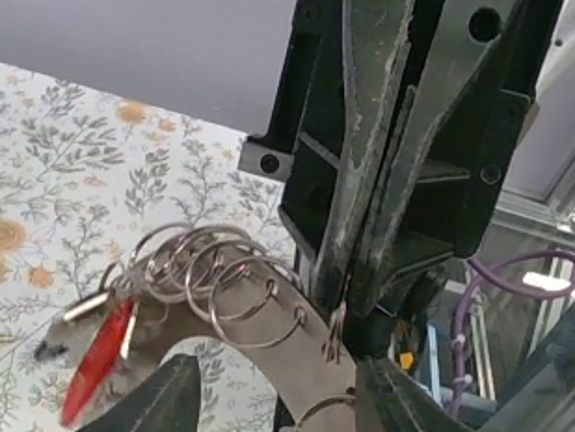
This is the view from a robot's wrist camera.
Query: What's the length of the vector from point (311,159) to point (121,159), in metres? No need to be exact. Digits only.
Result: 0.52
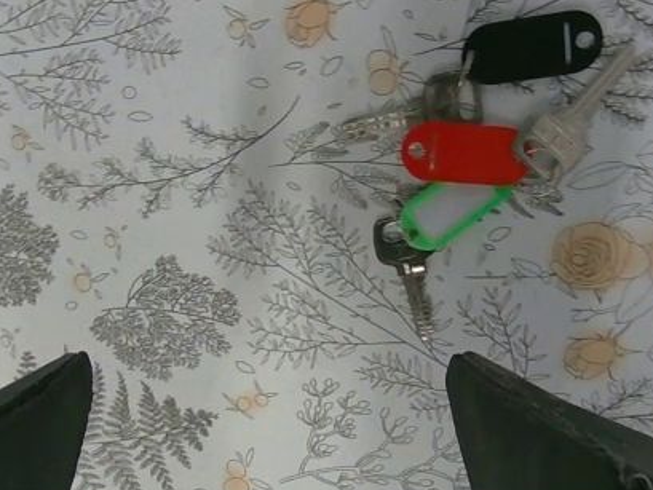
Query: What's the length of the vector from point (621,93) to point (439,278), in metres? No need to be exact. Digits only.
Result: 0.09
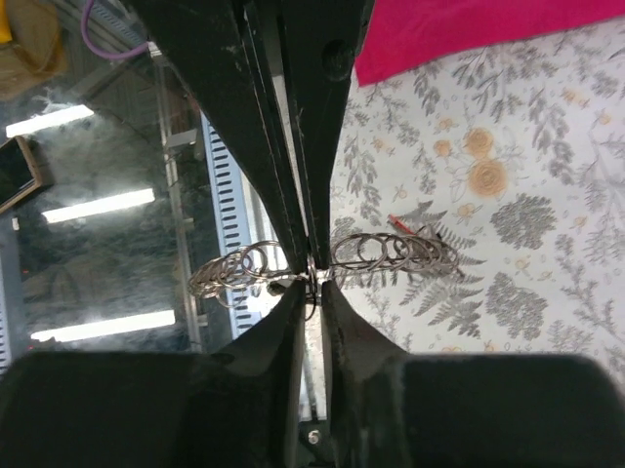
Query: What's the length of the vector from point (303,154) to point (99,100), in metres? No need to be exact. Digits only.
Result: 0.52
